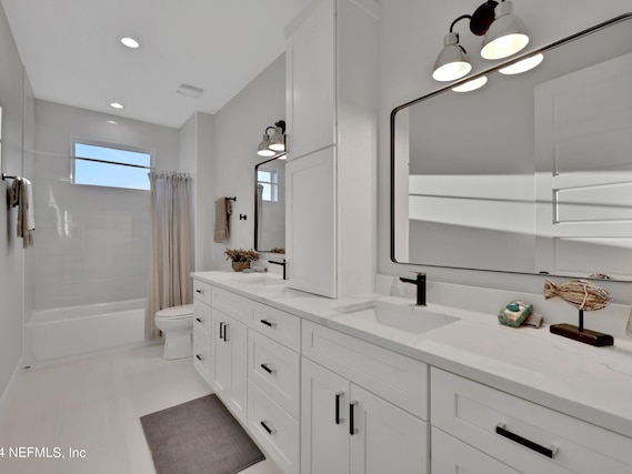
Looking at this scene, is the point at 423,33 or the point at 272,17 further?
the point at 272,17

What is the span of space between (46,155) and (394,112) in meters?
3.78

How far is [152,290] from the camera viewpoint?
3324mm

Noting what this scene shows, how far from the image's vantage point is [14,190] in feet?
7.11

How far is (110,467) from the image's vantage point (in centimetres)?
159

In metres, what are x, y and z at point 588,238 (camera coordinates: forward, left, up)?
(1.03, -0.95, 0.00)

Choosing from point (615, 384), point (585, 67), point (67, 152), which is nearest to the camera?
point (615, 384)

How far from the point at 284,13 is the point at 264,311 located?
1967 mm

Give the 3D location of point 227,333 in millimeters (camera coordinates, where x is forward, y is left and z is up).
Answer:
(1984, 583, -636)

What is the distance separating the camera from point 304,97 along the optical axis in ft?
5.77

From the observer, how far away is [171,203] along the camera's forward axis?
354 centimetres

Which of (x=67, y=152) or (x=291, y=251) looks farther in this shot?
(x=67, y=152)

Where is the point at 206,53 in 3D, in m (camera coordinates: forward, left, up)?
(2.48, 0.90, 1.51)

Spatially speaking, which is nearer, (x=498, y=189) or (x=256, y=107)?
(x=498, y=189)

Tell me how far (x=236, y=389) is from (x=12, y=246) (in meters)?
2.11

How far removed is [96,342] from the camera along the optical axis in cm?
306

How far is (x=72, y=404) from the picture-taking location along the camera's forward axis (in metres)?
2.18

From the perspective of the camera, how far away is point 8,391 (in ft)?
7.10

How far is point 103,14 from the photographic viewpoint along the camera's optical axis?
6.69 feet

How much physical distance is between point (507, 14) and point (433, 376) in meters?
1.30

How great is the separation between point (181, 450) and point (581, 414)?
191 cm

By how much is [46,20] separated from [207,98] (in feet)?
4.43

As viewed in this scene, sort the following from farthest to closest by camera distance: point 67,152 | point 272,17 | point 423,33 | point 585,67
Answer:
1. point 67,152
2. point 272,17
3. point 423,33
4. point 585,67
